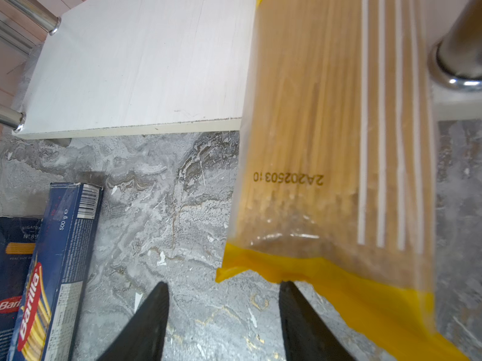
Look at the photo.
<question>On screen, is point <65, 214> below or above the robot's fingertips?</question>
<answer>above</answer>
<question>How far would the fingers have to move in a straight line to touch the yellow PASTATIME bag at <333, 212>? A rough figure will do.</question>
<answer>61 mm</answer>
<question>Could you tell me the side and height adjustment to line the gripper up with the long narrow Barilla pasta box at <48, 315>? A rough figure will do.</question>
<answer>left: 183 mm; down: 135 mm</answer>
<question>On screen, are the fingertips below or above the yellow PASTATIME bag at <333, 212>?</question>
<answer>below</answer>
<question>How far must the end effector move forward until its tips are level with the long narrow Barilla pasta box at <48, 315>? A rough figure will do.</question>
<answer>71 mm</answer>
